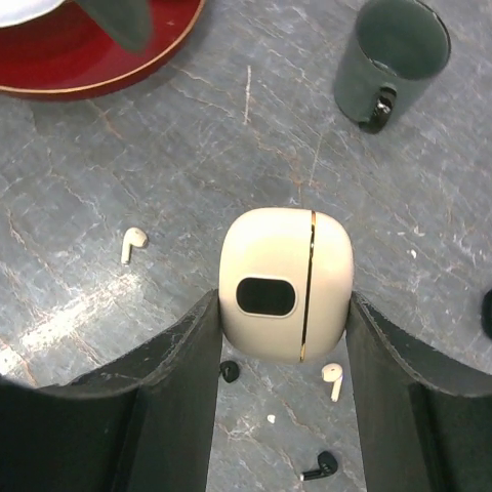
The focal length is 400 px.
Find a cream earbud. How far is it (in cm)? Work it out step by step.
Position in the image: (332, 371)
Opposite edges: (332, 363), (332, 401)
Size in the image = 401 - 363 = 38 px
Real size: about 3.3 cm
Depth = focal length * real size / size in the image = 400 * 3.3 / 38 = 34.7 cm
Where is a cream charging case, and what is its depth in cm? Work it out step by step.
Position in the image: (287, 269)
Opposite edges: (279, 361), (291, 209)
Size in the image = sqrt((291 - 279)^2 + (361 - 209)^2) = 152 px
Real size: about 5.2 cm
Depth = focal length * real size / size in the image = 400 * 5.2 / 152 = 13.7 cm
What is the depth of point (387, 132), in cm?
42.5
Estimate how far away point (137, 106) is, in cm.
38.3
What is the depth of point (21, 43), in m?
0.359
